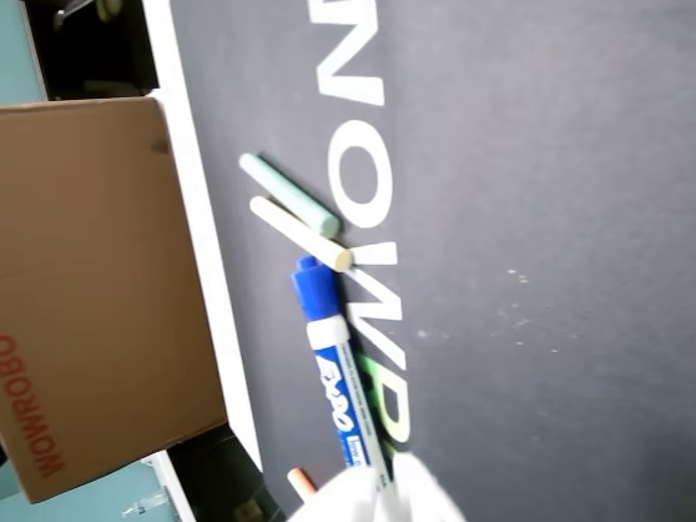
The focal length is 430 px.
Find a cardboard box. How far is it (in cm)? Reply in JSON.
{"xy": [84, 289], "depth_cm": 45.8}
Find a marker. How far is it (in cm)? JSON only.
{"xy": [343, 385], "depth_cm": 18.4}
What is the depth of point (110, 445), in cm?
51.2
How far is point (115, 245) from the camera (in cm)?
46.6
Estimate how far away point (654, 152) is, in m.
0.081
